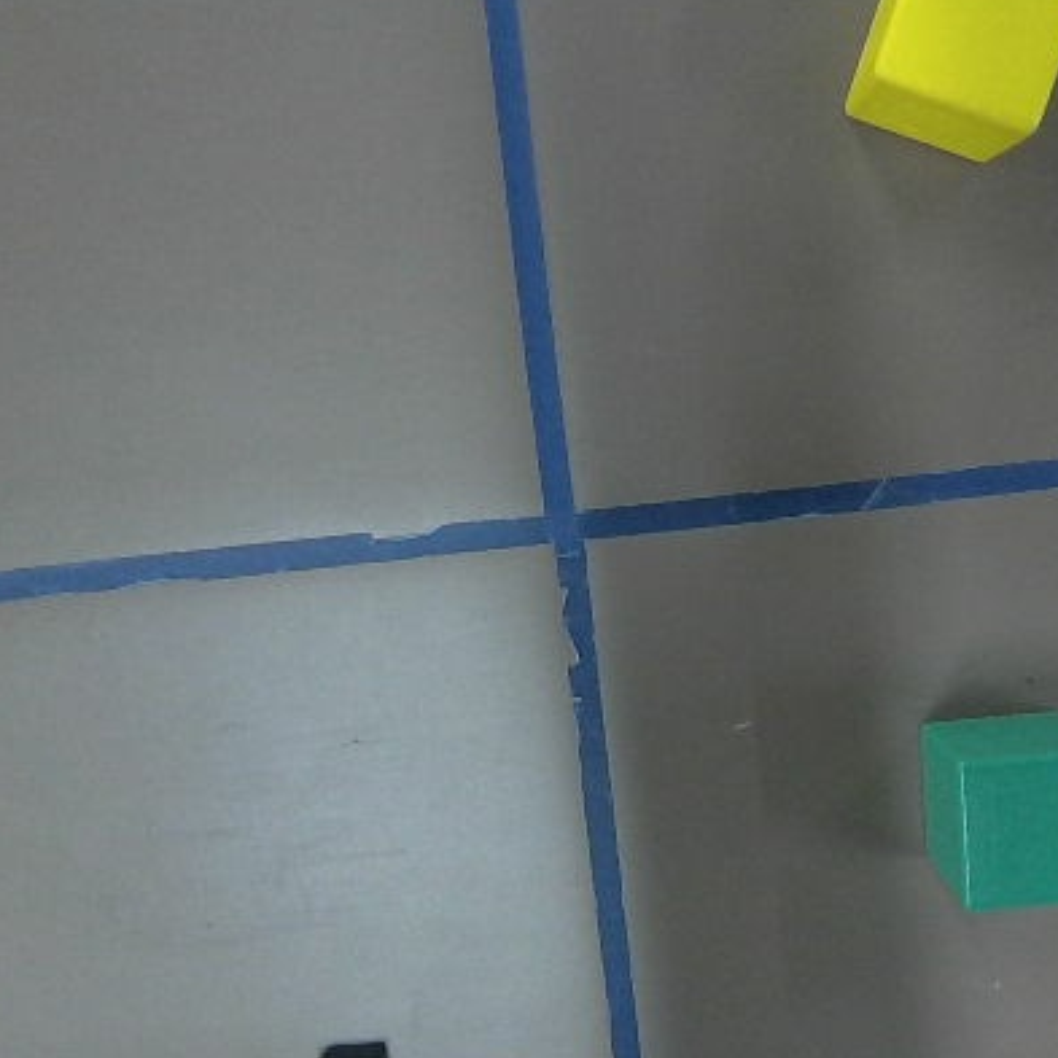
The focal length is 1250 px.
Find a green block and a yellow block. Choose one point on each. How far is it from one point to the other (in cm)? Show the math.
Green block: pixel (1016, 784), depth ~ 38.0 cm
Yellow block: pixel (967, 39), depth ~ 34.3 cm
Offset in the image plane ~ 21.1 cm
Depth offset = 38.0 - 34.3 = 3.7 cm
Total distance = sqrt(offset in the image plane**2 + depth offset**2) = sqrt(21.1**2 + 3.7**2) = 21.4 cm
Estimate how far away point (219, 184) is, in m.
0.387
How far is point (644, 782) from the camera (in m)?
0.426
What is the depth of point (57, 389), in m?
0.395
